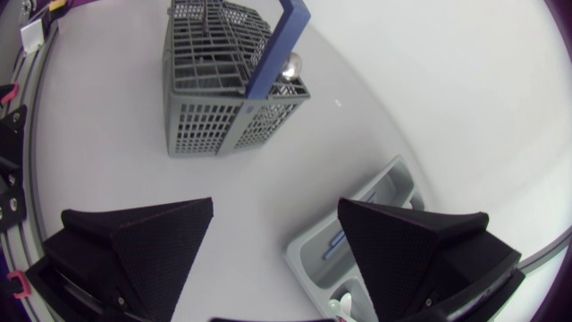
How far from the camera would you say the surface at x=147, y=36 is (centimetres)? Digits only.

30.2

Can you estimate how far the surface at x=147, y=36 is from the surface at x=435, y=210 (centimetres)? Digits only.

96.1

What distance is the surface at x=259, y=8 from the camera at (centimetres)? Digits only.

60.6

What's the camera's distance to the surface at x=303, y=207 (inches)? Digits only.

11.4

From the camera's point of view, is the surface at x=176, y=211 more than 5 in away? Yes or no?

No

